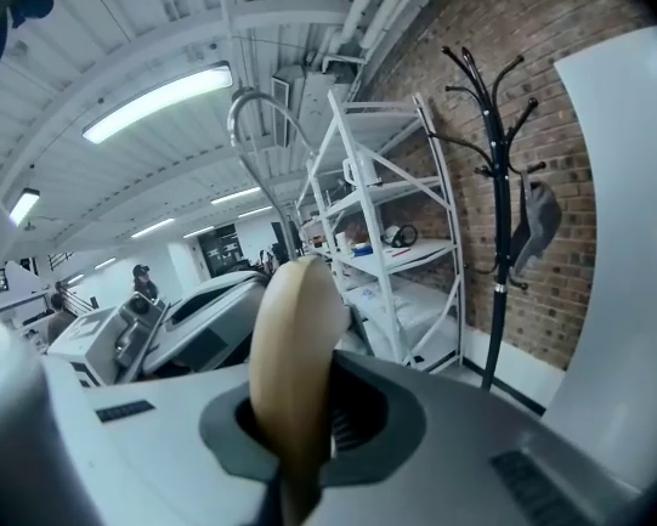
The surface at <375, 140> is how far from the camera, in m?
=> about 1.24m
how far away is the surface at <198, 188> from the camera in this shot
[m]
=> about 3.24m
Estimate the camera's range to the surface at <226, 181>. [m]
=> about 3.50m
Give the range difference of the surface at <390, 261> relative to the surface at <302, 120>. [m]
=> about -0.71m
